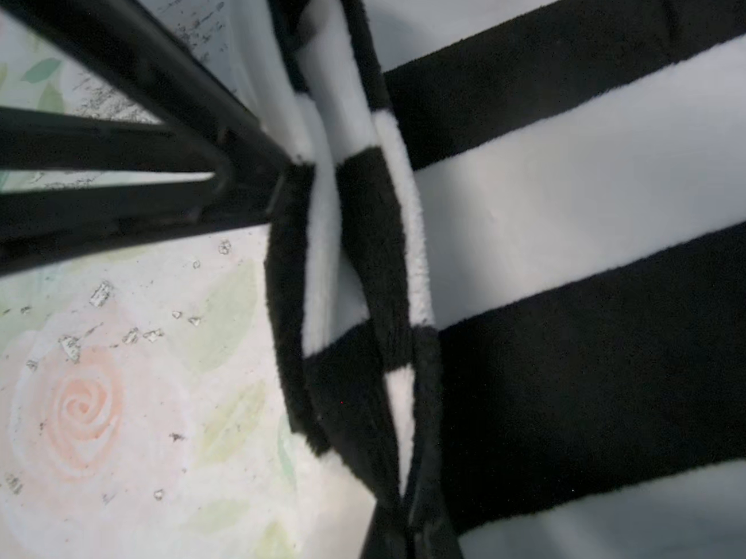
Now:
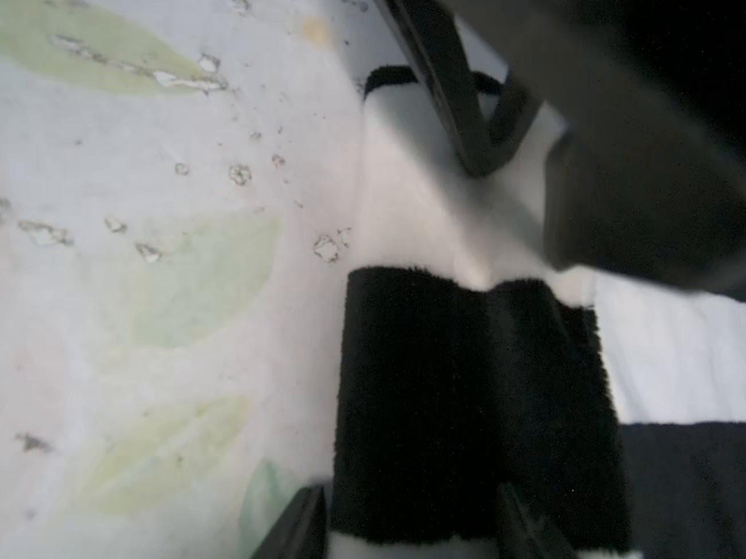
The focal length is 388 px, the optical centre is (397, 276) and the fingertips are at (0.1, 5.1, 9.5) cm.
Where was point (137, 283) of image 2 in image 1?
[194, 339]
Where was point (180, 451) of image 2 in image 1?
[237, 421]
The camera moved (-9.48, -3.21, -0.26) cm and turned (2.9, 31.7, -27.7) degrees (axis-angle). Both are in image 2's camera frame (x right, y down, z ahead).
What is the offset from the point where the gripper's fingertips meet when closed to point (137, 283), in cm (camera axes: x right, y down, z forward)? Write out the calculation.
Match in image 1: (194, 339)
Lens distortion: small
Corrected for the turn = (194, 339) rotated by (-2.9, -31.7, 27.7) degrees = (-270, 156)
Shift in x = -270 - 137 = -407 px
Pixels from centre = -270 - 397 = -667 px
Depth = (focal length * move right - pixels from centre * move ahead) / shift = (388 * (-9.48) - (-667) * (-0.26)) / (-407) = (-3678.24 - 173.42) / (-407) = -3851.66 / (-407) = 9.5 cm
Right of the camera = (x - centre x) * depth / focal length = (137 - 397) * 9.5 / 388 = -6.4 cm
Down from the camera = (y - centre y) * depth / focal length = (283 - 276) * 9.5 / 388 = 0.2 cm
From the fingertips = (right, down, depth) - fingertips = (-6.4, 0.2, 9.5) - (0.1, 5.1, 9.5) = (-6.5, -4.9, 0.0) cm
Is that point where the fingertips would close? no
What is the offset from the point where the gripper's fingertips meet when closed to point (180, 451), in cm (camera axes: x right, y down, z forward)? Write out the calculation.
Match in image 1: (237, 421)
Lens distortion: small
Corrected for the turn = (237, 421) rotated by (-2.9, -31.7, 27.7) degrees = (-255, 318)
Shift in x = -255 - 180 = -435 px
Pixels from centre = -255 - 397 = -652 px
Depth = (focal length * move right - pixels from centre * move ahead) / shift = (388 * (-9.48) - (-652) * (-0.26)) / (-435) = (-3678.24 - 169.52) / (-435) = -3847.76 / (-435) = 8.8 cm
Right of the camera ≈ -5.0 cm
Down from the camera ≈ 3.7 cm
From the fingertips = (right, down, depth) - fingertips = (-5.0, 3.7, 8.8) - (0.1, 5.1, 9.5) = (-5.1, -1.4, -0.7) cm
Is that point where the fingertips would close? no
